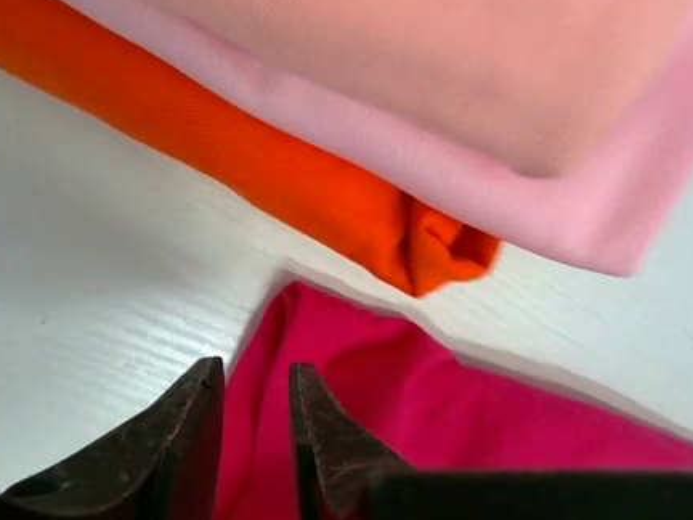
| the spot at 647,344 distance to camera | 235mm |
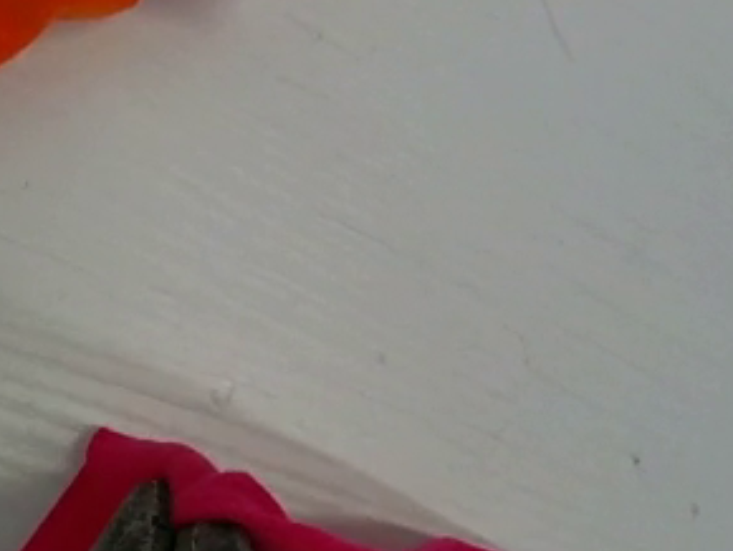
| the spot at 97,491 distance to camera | 153mm |
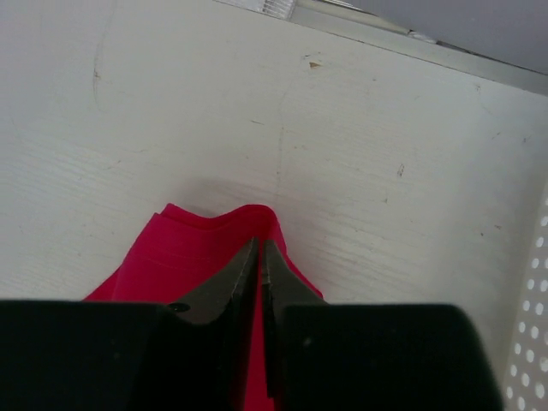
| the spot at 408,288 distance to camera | 189mm |
